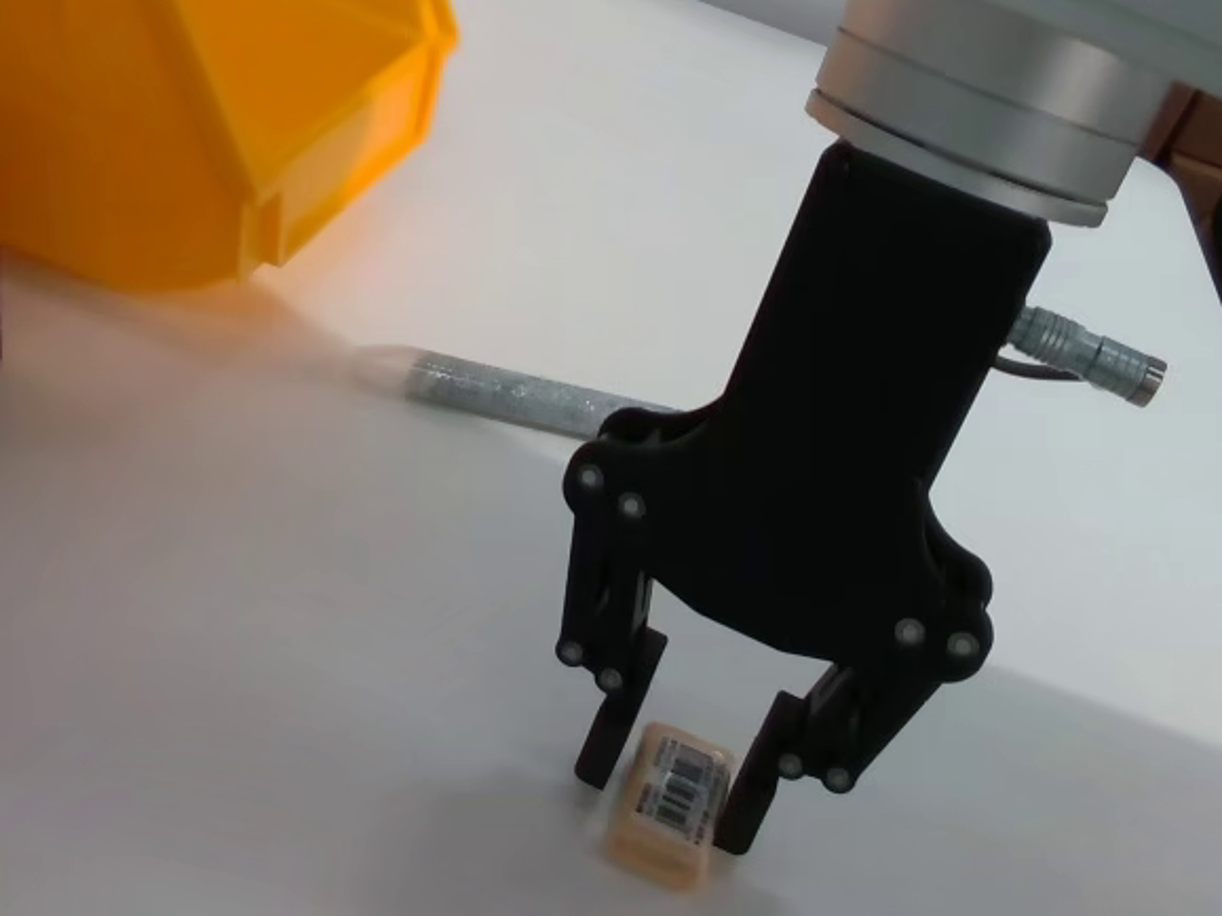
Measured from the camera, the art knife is 0.377 m away.
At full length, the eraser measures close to 0.034 m.
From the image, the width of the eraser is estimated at 0.022 m.
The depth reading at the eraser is 0.283 m.
